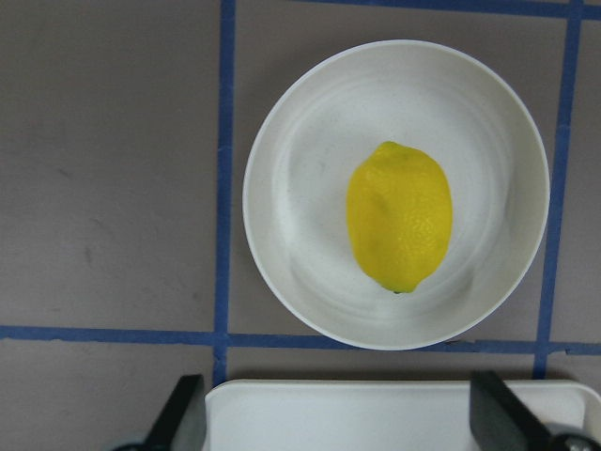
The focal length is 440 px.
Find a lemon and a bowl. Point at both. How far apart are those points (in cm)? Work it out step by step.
Lemon: at (399, 206), depth ≈ 24.0 cm
Bowl: at (418, 94), depth ≈ 29.0 cm
Gap in the image plane ≈ 8.0 cm
Depth gap = 29.0 − 24.0 = 5.0 cm
Total distance = √(gap in the image plane² + depth gap²) = √(8.0² + 5.0²) = 9.4 cm
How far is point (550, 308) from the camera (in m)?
0.32
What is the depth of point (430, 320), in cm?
30.3
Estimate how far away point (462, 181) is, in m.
0.30
